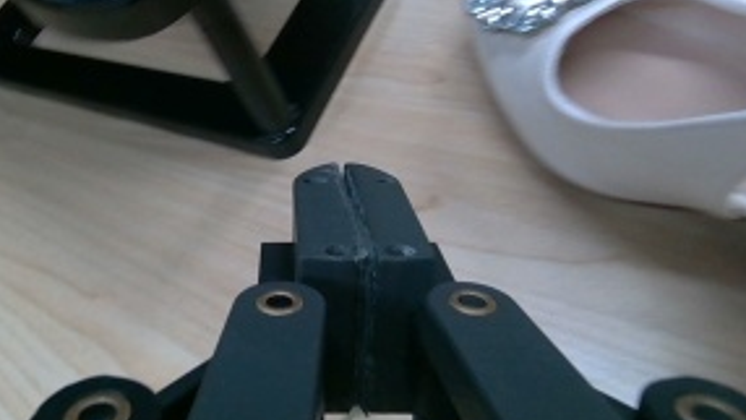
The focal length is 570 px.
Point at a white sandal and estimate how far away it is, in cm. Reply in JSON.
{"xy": [671, 90], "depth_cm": 19.9}
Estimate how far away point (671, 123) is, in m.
0.150
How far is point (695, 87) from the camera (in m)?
0.194
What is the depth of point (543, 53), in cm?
19.0
